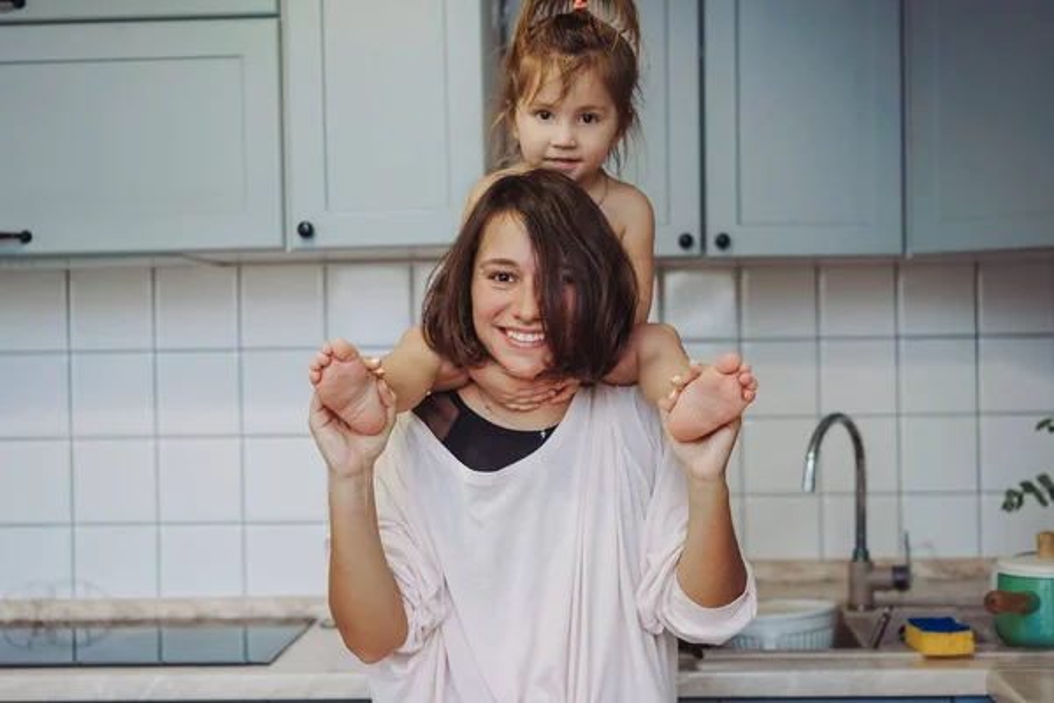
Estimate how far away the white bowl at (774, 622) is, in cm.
197.5
